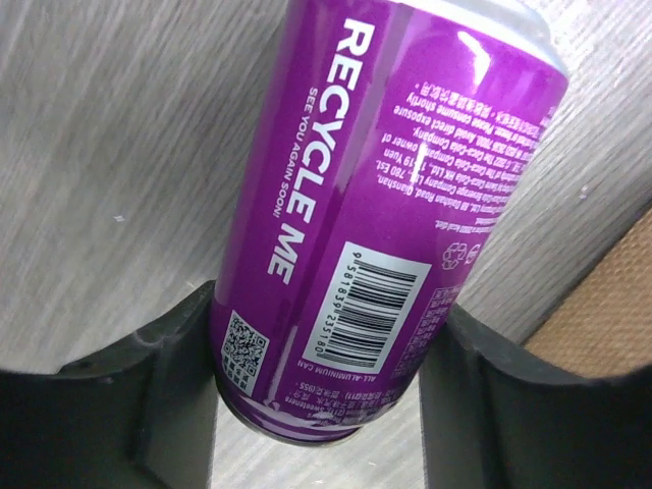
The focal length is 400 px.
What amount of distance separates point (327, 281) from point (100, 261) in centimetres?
11.0

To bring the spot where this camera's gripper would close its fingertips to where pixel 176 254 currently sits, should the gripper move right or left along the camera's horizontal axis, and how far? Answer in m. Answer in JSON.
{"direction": "left", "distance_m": 0.054}

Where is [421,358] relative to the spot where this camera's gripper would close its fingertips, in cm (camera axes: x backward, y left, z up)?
(4.6, -2.7, -1.2)

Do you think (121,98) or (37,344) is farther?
(37,344)

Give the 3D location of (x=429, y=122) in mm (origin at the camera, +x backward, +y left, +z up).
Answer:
(-72, -19, 22)

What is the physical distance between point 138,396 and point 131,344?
0.064 ft

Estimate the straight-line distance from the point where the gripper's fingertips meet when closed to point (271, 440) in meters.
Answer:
0.087

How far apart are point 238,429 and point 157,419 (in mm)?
119

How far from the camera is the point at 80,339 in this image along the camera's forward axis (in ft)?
0.547

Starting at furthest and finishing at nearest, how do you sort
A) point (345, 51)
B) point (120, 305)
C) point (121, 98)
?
point (120, 305)
point (121, 98)
point (345, 51)

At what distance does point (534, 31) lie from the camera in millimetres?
74

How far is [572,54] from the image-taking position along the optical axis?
12.2 cm

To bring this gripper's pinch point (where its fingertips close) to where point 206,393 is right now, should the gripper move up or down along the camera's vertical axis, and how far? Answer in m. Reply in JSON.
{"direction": "down", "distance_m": 0.024}

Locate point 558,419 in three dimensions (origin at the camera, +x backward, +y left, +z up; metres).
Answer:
(-0.054, -0.032, -0.023)

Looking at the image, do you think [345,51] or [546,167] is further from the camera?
[546,167]

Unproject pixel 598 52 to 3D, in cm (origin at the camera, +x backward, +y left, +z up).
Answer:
(-12.1, -8.4, 6.0)

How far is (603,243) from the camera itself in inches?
5.76

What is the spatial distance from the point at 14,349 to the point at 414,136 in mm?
189

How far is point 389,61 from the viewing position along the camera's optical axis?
0.070 metres

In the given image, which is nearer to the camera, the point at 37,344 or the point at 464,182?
the point at 464,182

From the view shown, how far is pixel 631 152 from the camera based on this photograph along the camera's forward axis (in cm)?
13.3

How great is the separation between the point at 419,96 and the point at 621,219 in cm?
11.7

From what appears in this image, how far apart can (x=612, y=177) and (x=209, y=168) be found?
139mm

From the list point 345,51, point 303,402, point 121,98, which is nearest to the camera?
point 345,51

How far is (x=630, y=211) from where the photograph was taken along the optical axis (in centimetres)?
14.1

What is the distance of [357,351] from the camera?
0.300 feet

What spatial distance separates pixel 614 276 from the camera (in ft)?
0.461
